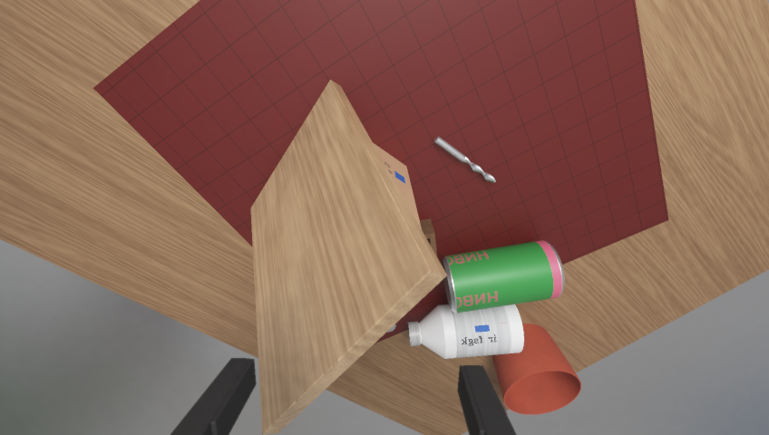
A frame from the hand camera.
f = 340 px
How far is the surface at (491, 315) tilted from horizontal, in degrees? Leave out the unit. 75
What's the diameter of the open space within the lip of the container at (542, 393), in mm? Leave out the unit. 98
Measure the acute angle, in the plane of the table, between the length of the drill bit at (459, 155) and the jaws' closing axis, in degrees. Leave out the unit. 35
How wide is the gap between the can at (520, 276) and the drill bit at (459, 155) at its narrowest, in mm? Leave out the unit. 78
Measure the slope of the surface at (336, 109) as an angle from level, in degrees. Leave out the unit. 70
